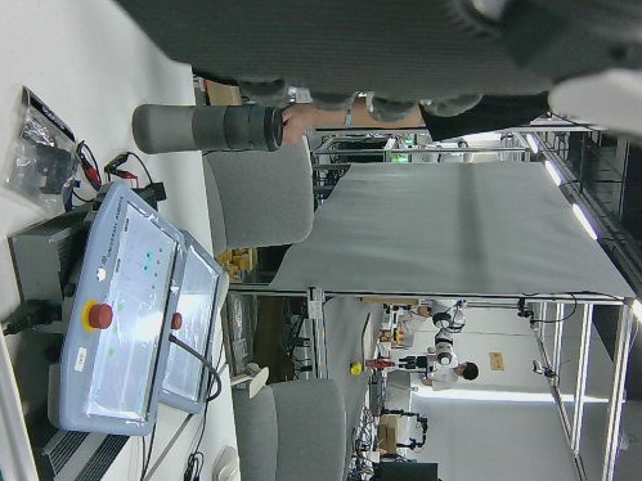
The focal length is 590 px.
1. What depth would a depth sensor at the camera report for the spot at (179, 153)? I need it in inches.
42.0 in
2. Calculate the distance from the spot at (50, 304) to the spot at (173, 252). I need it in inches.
8.8 in
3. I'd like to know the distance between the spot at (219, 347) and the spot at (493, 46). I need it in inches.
48.7 in
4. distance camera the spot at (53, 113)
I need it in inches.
30.0 in
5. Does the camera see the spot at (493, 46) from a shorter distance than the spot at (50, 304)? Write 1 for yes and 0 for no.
1
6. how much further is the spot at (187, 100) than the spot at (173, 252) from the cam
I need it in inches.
7.9 in
